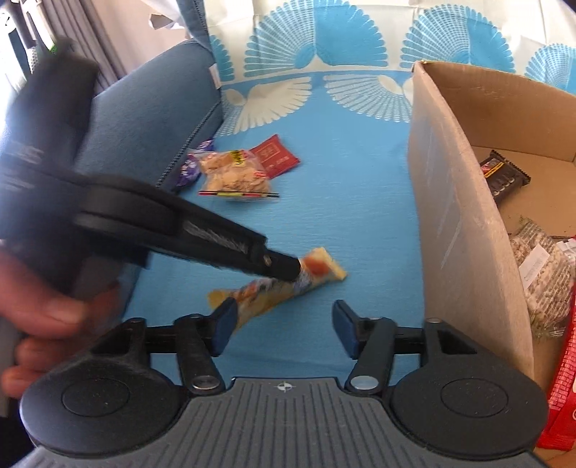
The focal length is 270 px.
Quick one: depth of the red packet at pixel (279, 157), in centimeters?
The red packet at pixel (279, 157) sits about 32.5cm away.
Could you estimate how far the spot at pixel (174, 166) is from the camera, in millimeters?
It's roughly 351mm from the lens.
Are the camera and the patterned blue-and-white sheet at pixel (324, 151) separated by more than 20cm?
Yes.
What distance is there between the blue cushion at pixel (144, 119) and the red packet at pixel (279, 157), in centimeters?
approx 18.6cm
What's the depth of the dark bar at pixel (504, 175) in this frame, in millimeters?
The depth is 191mm.
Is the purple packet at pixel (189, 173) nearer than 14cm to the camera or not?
No.
